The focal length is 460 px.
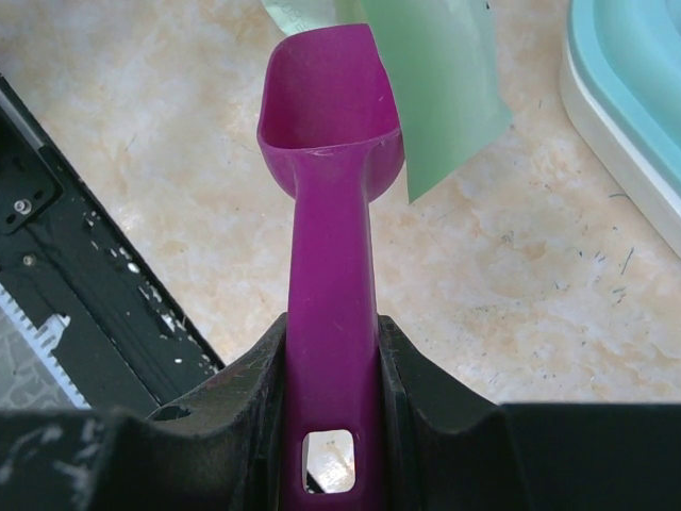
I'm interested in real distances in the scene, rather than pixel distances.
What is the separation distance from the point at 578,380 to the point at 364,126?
12.24 inches

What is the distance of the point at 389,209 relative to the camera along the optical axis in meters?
0.404

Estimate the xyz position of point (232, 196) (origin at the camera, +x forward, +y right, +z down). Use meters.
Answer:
(0.420, -0.098, -0.054)

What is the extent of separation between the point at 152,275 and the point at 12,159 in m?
0.173

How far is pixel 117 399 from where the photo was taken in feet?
1.386

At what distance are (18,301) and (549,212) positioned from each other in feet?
1.606

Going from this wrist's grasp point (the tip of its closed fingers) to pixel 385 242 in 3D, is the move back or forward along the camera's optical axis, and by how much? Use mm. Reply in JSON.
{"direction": "forward", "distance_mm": 255}

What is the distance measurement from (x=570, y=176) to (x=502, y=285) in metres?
0.110

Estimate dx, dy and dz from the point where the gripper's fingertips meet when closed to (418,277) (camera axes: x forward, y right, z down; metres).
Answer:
(0.252, 0.068, -0.003)

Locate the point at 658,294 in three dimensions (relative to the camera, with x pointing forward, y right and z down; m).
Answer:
(0.378, 0.268, 0.033)

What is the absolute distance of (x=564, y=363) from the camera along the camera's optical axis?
386 mm

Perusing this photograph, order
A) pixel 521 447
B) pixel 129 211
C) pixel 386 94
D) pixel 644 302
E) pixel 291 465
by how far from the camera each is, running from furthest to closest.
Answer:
pixel 129 211, pixel 644 302, pixel 386 94, pixel 291 465, pixel 521 447

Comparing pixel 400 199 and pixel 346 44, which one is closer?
pixel 346 44

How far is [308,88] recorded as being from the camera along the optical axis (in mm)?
209

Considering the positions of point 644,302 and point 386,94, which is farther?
point 644,302

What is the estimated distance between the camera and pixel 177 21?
0.427 metres

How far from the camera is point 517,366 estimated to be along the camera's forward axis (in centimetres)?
39.0

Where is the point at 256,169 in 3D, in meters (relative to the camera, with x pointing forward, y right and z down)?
(0.418, -0.075, -0.077)

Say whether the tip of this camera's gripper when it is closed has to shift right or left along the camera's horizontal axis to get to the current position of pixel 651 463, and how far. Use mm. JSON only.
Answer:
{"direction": "right", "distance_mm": 22}

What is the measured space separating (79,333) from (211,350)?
12.4 centimetres

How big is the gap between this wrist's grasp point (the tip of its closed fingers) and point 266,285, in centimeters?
27.5

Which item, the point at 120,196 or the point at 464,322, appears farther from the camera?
the point at 120,196

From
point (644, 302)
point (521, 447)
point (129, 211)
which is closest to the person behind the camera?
point (521, 447)

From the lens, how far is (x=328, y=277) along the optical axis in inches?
4.78

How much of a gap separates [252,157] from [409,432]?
38.1cm

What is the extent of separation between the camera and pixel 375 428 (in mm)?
100

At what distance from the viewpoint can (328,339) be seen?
0.110m
